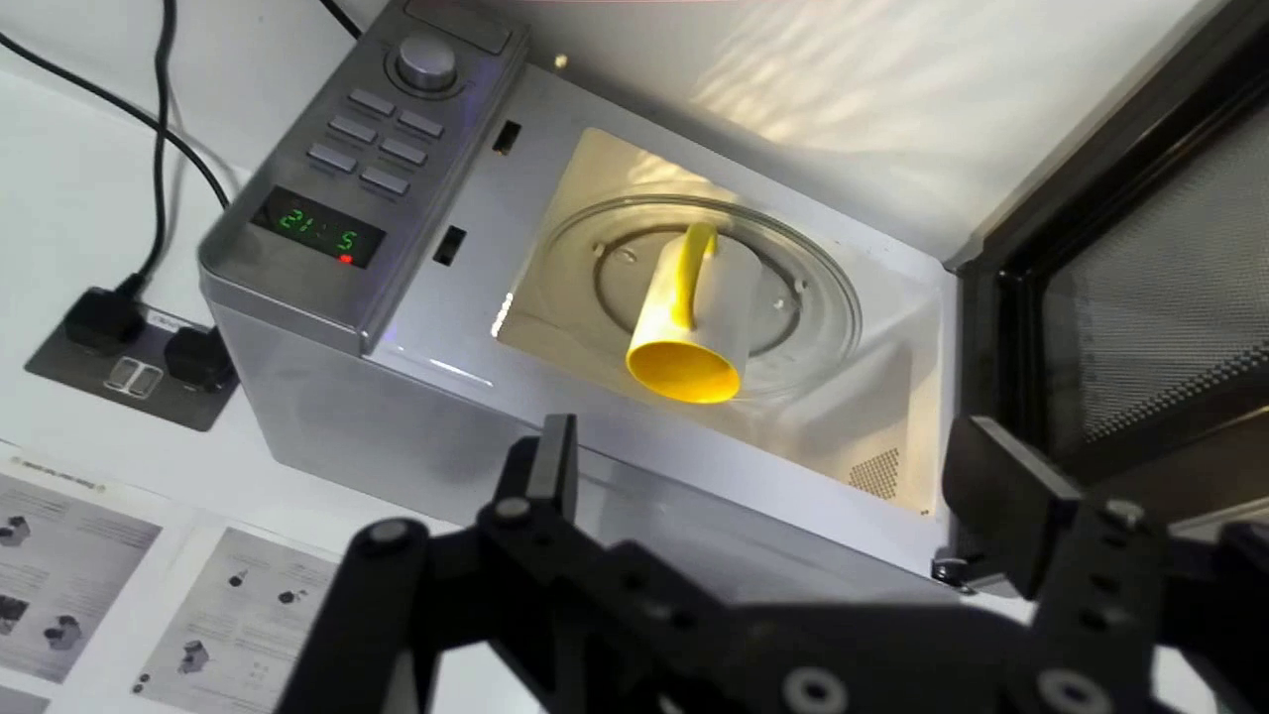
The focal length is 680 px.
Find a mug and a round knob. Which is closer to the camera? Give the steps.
Mug: at (689, 343), depth: about 43.0 cm
Round knob: at (424, 56), depth: about 36.8 cm
Comparison: 36.8 < 43.0
Answer: round knob
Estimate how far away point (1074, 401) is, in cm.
35.8
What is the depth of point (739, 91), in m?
0.439
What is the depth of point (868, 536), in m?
0.375
